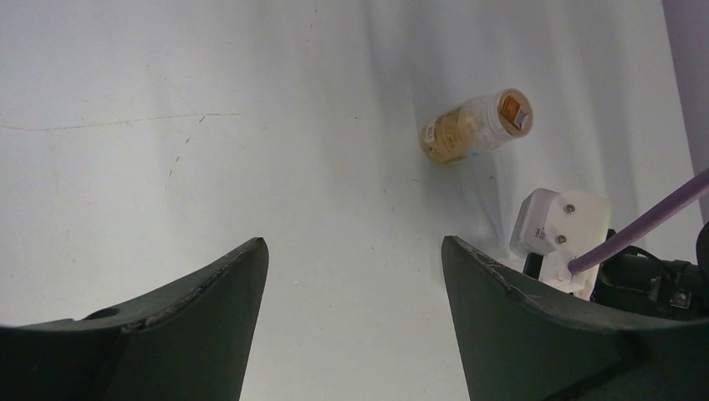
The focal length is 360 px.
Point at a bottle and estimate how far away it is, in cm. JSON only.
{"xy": [493, 119], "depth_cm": 27.5}
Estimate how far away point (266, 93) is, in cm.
29.0
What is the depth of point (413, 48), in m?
0.360
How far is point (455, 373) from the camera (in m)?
0.343
